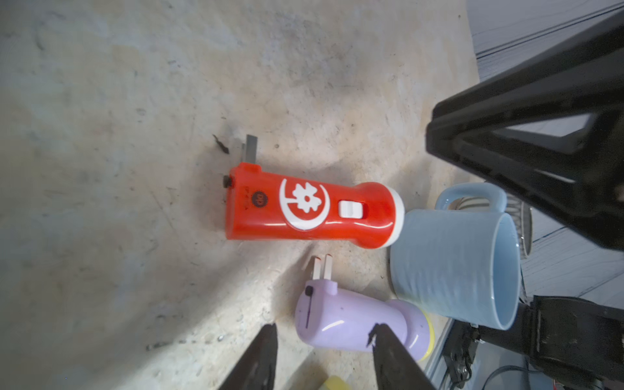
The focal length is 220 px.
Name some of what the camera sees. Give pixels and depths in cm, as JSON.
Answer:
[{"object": "plug", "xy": [251, 149], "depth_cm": 12.7}, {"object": "lilac flashlight", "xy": [351, 320], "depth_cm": 13.7}]

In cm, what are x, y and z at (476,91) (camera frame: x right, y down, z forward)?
(6.6, -4.6, 9.2)

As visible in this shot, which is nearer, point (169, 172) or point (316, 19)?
point (169, 172)

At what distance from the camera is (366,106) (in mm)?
206

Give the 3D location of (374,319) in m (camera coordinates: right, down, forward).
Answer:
(0.037, 0.072, 0.148)

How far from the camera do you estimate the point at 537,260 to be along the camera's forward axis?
20.94 inches

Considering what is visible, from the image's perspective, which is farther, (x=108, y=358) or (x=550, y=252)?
(x=550, y=252)

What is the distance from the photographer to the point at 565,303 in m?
0.252

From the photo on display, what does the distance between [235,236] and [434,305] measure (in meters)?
0.177

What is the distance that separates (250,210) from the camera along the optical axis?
3.98 inches

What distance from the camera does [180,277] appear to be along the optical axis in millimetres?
109

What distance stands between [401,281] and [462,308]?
0.049 metres

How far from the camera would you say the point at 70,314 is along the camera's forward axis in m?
0.086

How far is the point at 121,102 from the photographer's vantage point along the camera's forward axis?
9.7 centimetres

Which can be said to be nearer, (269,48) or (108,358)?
(108,358)

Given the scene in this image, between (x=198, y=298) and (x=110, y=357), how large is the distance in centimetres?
3.7

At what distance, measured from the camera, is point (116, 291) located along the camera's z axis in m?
0.094

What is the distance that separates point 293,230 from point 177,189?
0.061 meters
